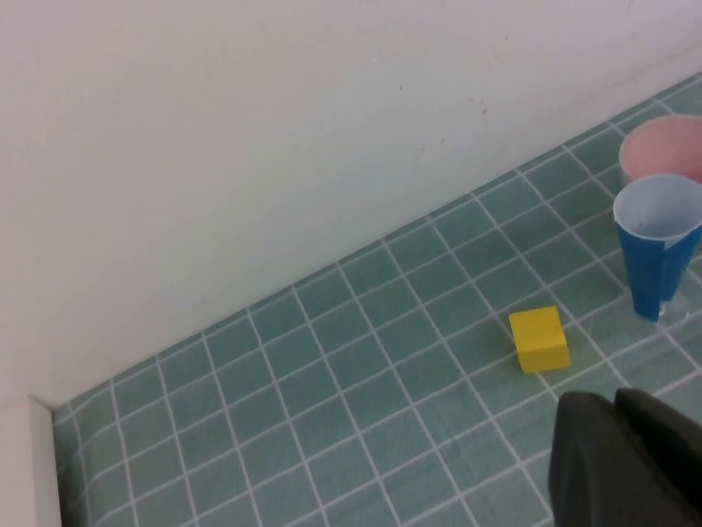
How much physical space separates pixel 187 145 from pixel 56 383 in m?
0.287

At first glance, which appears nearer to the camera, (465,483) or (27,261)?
(465,483)

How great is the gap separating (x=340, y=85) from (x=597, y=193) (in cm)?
26.1

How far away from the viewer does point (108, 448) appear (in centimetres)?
60.8

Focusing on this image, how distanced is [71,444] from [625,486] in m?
0.630

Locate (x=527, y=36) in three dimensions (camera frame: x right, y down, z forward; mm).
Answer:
(145, -195, 560)

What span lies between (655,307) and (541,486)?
158 mm

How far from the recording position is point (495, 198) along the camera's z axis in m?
0.647

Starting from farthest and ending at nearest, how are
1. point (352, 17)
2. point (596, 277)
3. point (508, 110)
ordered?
point (508, 110), point (596, 277), point (352, 17)

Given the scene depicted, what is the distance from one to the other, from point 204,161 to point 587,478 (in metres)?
0.473

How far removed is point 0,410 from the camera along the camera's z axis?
62.9 centimetres

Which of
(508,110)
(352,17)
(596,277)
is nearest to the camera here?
(352,17)

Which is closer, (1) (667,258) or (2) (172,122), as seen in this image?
(1) (667,258)

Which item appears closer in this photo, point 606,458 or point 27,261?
point 606,458

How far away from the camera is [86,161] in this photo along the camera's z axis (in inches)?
19.04

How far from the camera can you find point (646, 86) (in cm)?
65.6

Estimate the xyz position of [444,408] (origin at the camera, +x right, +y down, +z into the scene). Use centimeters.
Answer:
(7.3, 11.0, 53.1)

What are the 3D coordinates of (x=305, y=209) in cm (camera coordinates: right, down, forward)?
(-4.3, -5.5, 60.0)

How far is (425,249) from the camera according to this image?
63.5 centimetres

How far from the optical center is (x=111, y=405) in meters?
0.636

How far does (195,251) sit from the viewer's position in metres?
0.588

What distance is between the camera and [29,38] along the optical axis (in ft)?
1.339

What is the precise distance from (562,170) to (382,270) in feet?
0.649
